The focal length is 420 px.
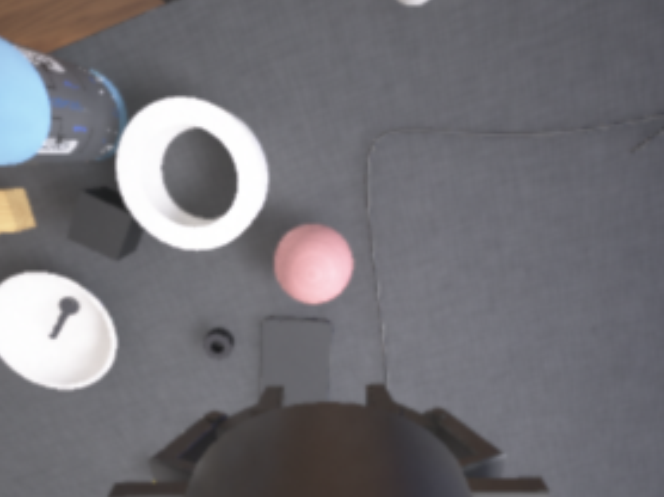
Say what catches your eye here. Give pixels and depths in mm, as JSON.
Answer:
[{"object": "phone", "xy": [297, 357], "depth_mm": 412}, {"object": "cube", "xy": [106, 223], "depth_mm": 345}, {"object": "ball", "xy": [314, 264], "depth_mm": 335}, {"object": "bowl", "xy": [32, 326], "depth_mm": 397}, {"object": "gear", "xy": [218, 350], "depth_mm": 407}]

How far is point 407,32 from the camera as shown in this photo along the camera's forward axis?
370 mm

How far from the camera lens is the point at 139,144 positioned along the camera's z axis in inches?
12.99

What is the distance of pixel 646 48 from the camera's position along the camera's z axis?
1.245 ft

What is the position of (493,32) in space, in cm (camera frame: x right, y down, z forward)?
(12.3, -15.9, 37.2)

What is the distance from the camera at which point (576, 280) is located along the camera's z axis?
41.6cm

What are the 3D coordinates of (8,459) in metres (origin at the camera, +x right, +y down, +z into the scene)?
(-0.370, 0.243, 0.432)

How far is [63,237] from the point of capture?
38.8 centimetres

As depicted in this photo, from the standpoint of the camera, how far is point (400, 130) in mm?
379

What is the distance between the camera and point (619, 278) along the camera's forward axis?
1.368 feet

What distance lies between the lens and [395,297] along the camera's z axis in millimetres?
412
